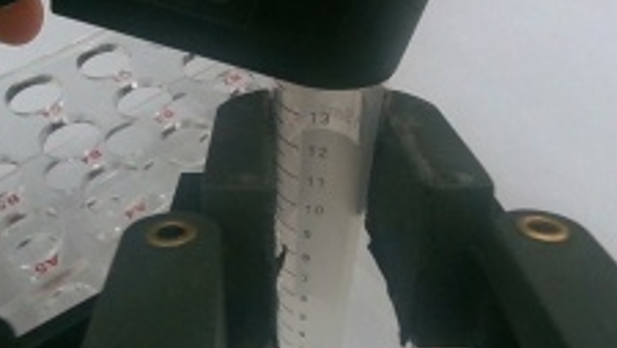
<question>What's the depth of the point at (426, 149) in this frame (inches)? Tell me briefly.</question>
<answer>Looking through the camera, the point at (426, 149) is about 3.3 in away.</answer>
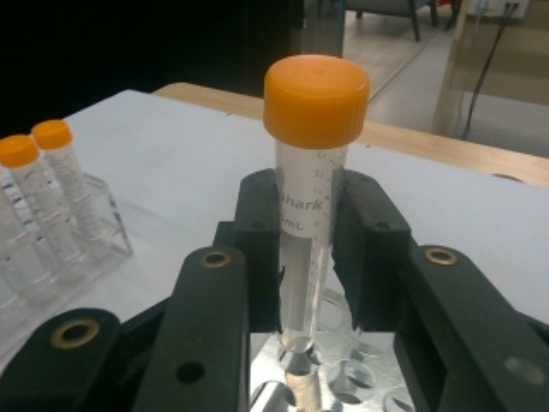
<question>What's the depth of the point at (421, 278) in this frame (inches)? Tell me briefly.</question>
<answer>Looking through the camera, the point at (421, 278) is about 2.6 in away.</answer>
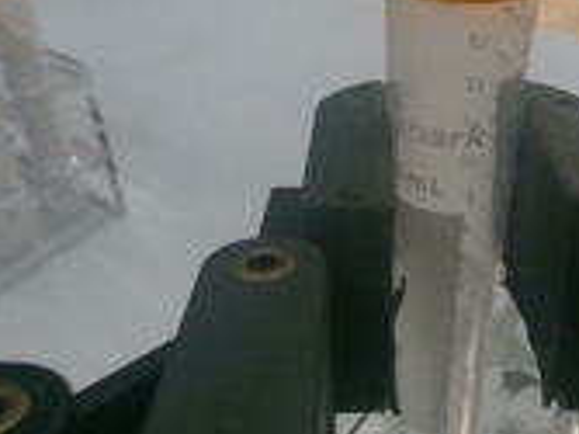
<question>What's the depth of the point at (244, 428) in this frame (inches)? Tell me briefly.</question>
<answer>Looking through the camera, the point at (244, 428) is about 2.1 in away.</answer>
